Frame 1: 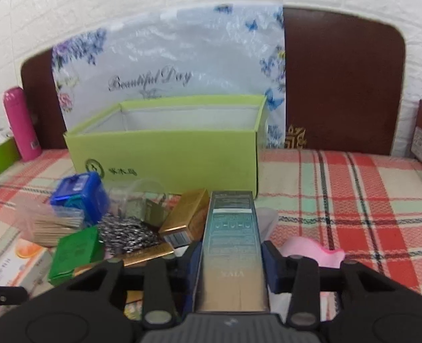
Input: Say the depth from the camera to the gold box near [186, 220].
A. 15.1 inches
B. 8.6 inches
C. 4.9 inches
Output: B. 8.6 inches
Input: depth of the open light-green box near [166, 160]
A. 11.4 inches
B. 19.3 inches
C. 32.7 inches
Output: A. 11.4 inches
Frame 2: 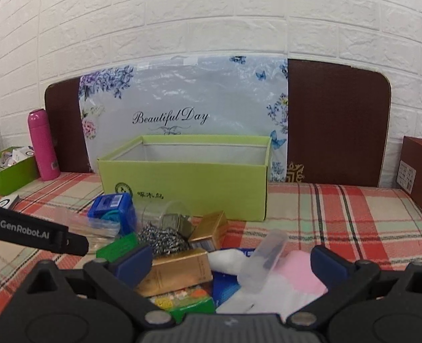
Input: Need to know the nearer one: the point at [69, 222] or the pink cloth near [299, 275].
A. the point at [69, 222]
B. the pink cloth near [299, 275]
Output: B. the pink cloth near [299, 275]
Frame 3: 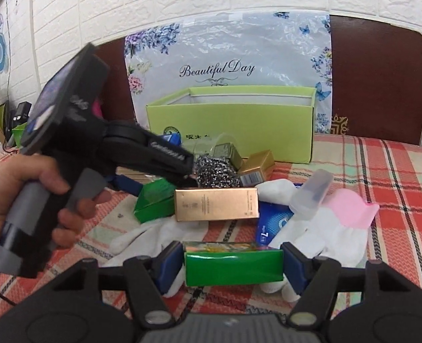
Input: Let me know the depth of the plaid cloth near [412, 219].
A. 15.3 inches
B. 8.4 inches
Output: B. 8.4 inches
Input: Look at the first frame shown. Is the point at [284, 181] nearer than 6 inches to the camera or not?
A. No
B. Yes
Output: A. No
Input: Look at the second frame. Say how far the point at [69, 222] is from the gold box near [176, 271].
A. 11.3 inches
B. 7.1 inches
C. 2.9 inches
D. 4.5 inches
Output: B. 7.1 inches
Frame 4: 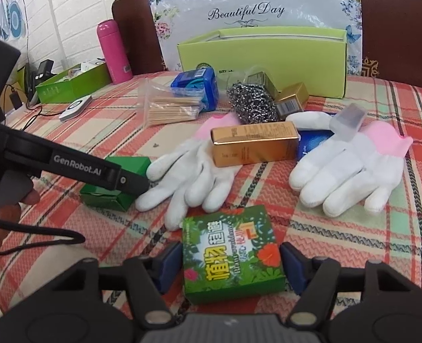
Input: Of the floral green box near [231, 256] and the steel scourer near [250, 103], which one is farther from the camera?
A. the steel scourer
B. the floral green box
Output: A. the steel scourer
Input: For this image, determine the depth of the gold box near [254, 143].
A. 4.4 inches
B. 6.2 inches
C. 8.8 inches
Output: C. 8.8 inches
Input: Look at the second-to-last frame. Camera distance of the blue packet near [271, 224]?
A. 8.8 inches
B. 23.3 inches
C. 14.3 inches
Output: A. 8.8 inches
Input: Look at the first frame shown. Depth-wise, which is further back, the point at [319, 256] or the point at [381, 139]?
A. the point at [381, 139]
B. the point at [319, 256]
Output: A. the point at [381, 139]
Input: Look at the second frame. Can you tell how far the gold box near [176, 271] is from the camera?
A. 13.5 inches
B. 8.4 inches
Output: B. 8.4 inches
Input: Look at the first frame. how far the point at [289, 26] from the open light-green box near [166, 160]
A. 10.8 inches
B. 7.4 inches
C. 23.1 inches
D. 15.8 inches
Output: A. 10.8 inches
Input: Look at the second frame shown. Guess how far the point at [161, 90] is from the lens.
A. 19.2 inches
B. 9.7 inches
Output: A. 19.2 inches
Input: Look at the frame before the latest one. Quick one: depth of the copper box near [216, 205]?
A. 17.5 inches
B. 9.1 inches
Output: B. 9.1 inches
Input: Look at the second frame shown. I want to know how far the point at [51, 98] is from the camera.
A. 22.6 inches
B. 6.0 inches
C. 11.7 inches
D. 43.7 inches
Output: A. 22.6 inches
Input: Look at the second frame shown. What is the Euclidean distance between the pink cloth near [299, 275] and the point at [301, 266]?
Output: 0.5 inches
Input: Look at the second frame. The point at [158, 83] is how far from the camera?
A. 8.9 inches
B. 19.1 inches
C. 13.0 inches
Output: B. 19.1 inches
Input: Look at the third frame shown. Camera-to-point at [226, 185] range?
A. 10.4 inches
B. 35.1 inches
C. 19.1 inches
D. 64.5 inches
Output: A. 10.4 inches
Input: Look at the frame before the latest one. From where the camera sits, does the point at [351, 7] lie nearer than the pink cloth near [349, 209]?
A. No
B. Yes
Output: A. No
